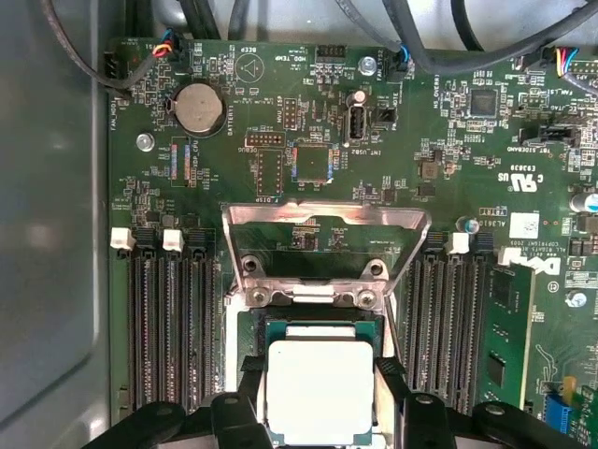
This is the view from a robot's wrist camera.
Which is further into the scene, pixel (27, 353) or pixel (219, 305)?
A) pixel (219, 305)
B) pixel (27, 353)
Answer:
A
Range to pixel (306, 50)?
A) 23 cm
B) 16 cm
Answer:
B
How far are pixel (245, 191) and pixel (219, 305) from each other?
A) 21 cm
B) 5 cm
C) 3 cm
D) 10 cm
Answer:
B
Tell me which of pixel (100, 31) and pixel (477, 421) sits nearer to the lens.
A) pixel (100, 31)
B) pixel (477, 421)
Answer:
B
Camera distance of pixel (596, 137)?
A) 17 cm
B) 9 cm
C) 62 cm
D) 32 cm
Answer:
A
